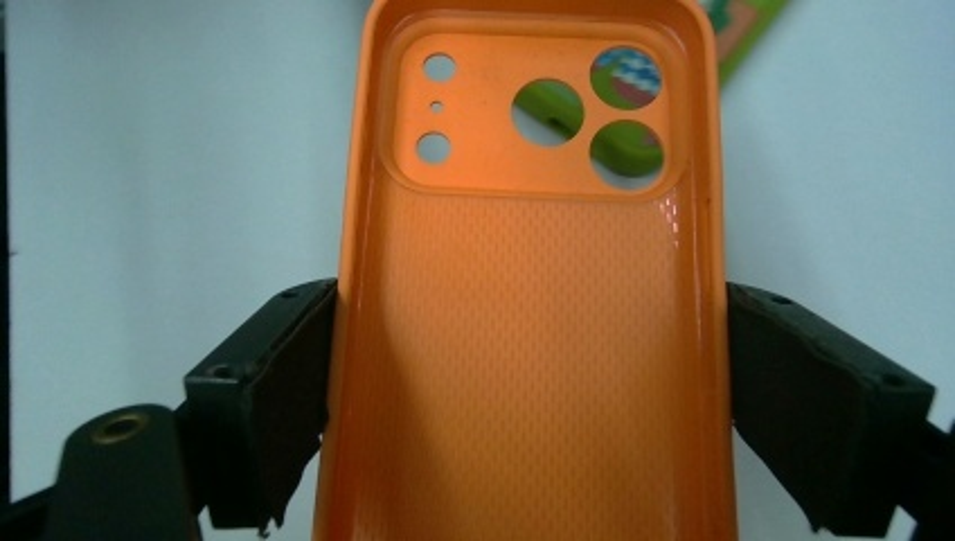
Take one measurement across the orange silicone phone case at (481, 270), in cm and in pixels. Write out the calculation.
Real size ≈ 6.8 cm
Edge pixels: (341, 270), (721, 270)
Size in the image = 721 − 341 = 380 px
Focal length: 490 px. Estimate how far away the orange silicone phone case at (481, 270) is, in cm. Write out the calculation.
Distance from the camera = focal length × real size ÷ size in the image = 490 × 6.8 ÷ 380 = 8.8 cm
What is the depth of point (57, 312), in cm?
16.5
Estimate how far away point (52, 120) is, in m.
0.183
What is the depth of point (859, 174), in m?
0.181
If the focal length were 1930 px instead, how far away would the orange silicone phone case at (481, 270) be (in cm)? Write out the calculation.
Distance from the camera = focal length × real size ÷ size in the image = 1930 × 6.8 ÷ 380 = 34.5 cm
